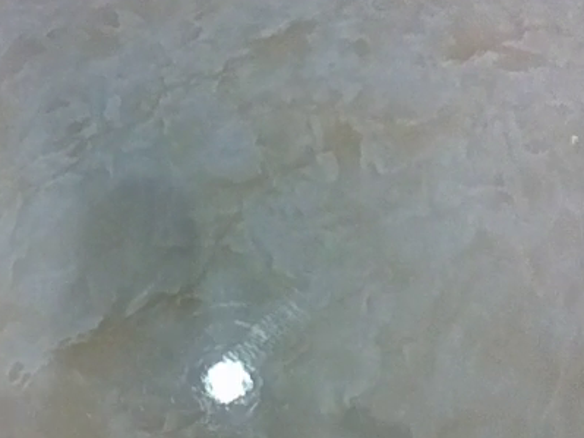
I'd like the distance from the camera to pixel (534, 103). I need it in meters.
0.192 m
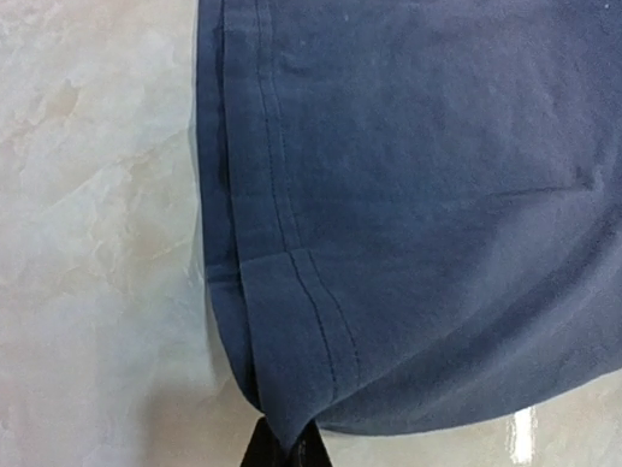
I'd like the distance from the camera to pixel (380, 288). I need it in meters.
0.155 m
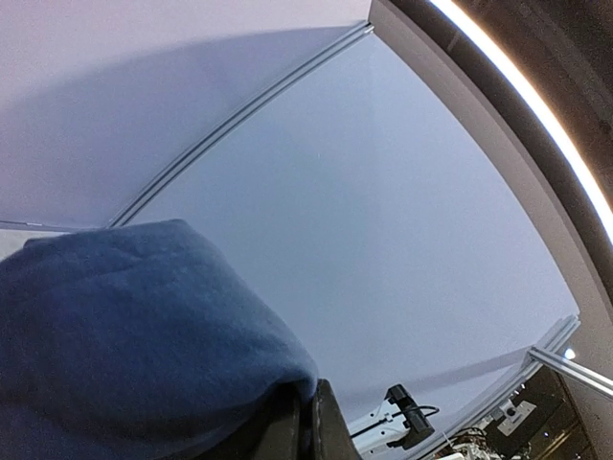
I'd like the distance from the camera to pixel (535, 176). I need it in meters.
2.037 m
